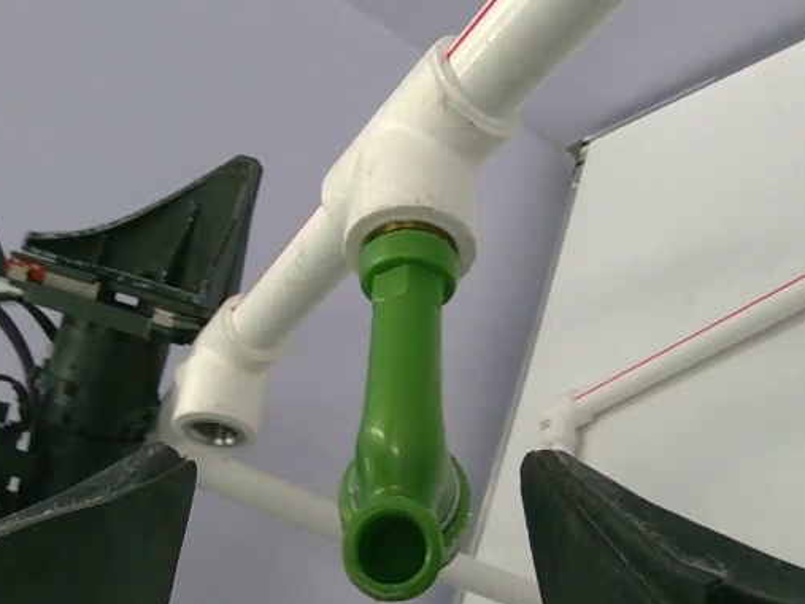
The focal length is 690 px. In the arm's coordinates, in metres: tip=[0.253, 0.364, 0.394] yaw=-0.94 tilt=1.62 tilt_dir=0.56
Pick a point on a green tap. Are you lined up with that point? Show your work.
Green tap: at (399, 414)
Where the gripper would land, going straight down: (387, 475)
Gap right in the picture ≈ 0.006 m
Gap up in the picture ≈ 0.014 m
Picture right, in the arm's axes = (cos(yaw), sin(yaw)) = (cos(-0.94), sin(-0.94)) = (0.590, -0.808)
Picture up, in the arm's axes = (-sin(yaw), cos(yaw)) = (0.808, 0.590)
Move = gap right × picture right + gap up × picture up = 0.006 × (0.590, -0.808) + 0.014 × (0.808, 0.590) = (0.015, 0.003) m
Goal = tip + move = (0.253, 0.364) + (0.015, 0.003) = (0.268, 0.367) m
Length of the move = √(0.015² + 0.003²) = 0.015 m
Lined up (within 0.02 m)? 0.015 < 0.02, so yes
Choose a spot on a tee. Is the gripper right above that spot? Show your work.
Tee: at (416, 167)
Where the gripper would land, going straight down: (387, 475)
Gap right in the picture ≈ 0.032 m
Gap up in the picture ≈ 0.078 m
Picture right, in the arm's axes = (cos(yaw), sin(yaw)) = (cos(-0.94), sin(-0.94)) = (0.590, -0.808)
Picture up, in the arm's axes = (-sin(yaw), cos(yaw)) = (0.808, 0.590)
Move = gap right × picture right + gap up × picture up = 0.032 × (0.590, -0.808) + 0.078 × (0.808, 0.590) = (0.082, 0.020) m
Goal = tip + move = (0.253, 0.364) + (0.082, 0.020) = (0.335, 0.384) m
Length of the move = √(0.082² + 0.020²) = 0.084 m
Lined up (within 0.02 m)? 0.084 ≥ 0.02, so no
